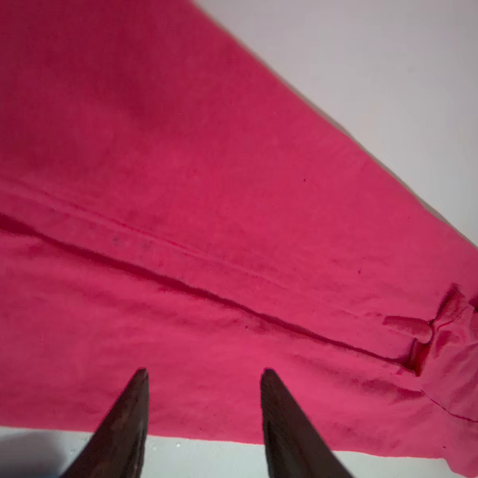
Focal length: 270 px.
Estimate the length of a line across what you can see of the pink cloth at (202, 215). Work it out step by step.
True size: about 26.4 cm
Opposite edges: (182, 436), (219, 30)
Apparent size = sqrt((219 - 182)^2 + (436 - 30)^2) = 408 px
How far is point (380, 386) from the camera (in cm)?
28.8
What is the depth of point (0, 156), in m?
0.133
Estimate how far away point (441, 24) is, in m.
0.216
